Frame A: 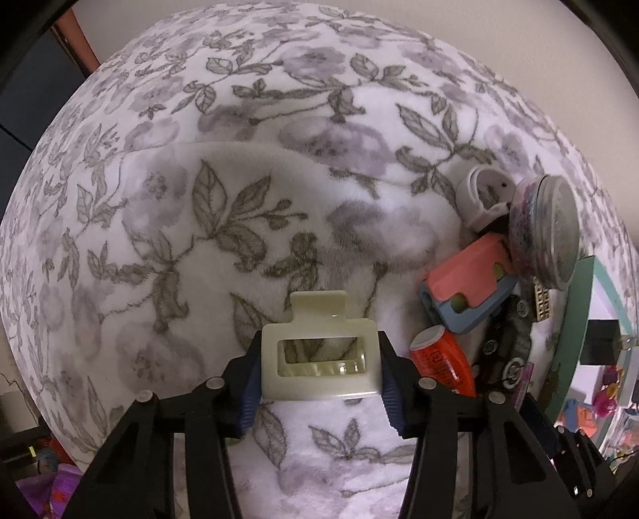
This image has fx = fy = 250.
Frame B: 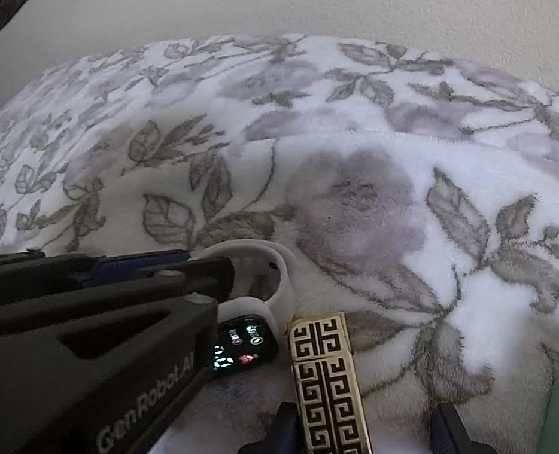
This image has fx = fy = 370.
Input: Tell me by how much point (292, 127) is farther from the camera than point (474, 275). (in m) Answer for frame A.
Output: About 0.03 meters further away.
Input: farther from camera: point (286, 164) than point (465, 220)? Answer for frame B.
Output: yes
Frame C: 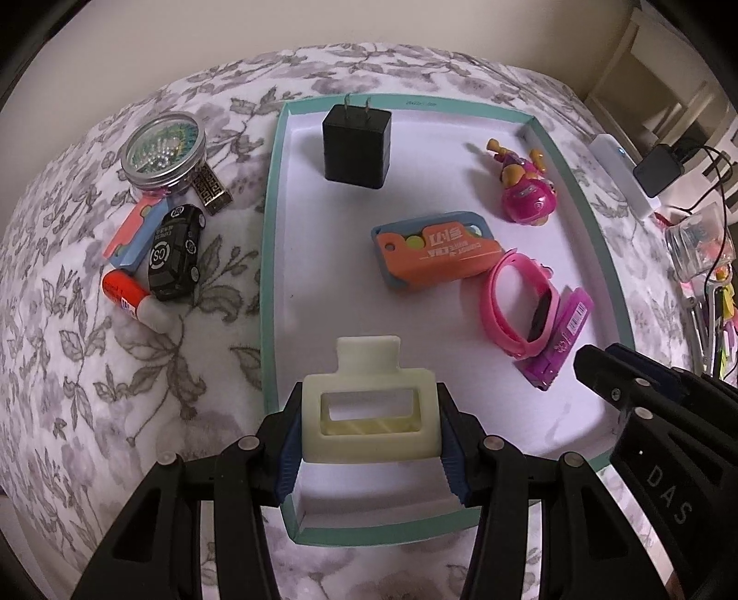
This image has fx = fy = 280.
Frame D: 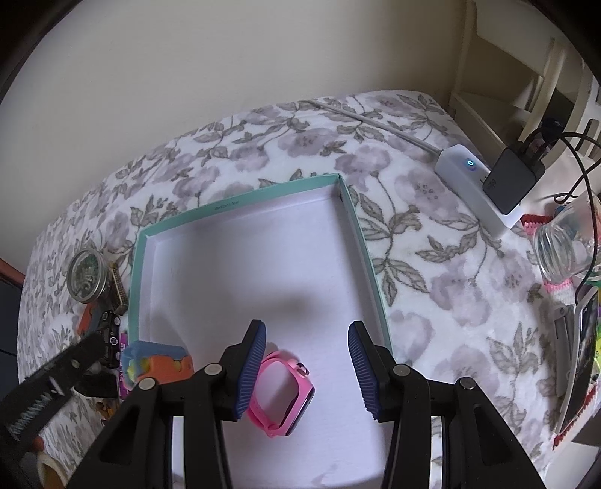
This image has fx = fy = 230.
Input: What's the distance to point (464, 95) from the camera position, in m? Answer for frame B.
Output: Close to 0.22 meters.
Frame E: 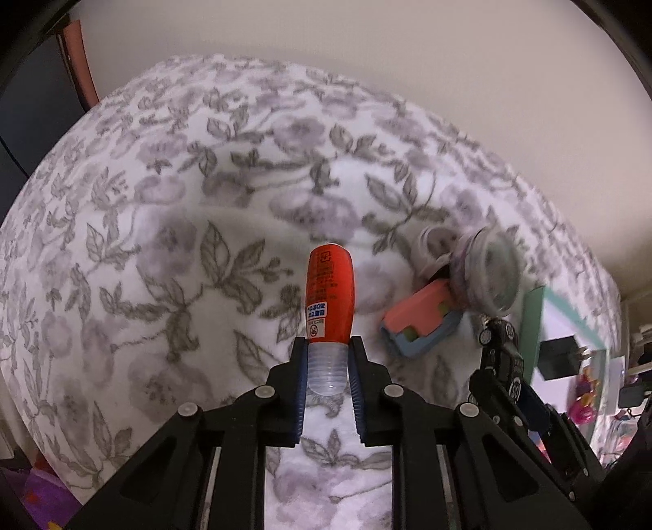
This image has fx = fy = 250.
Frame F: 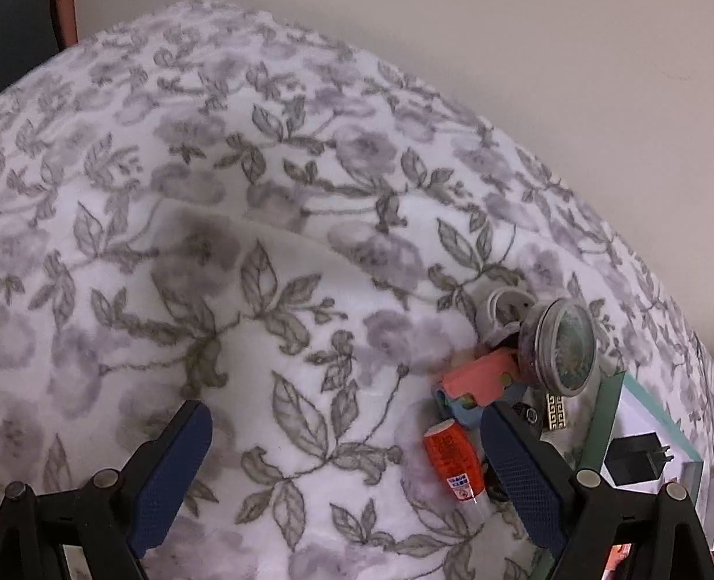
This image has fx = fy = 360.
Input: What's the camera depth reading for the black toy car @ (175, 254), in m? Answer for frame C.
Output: Around 0.14 meters.
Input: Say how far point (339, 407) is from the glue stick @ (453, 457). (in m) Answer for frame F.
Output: I'd say 0.08 meters.
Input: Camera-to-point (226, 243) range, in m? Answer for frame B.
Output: 0.16 meters, roughly.
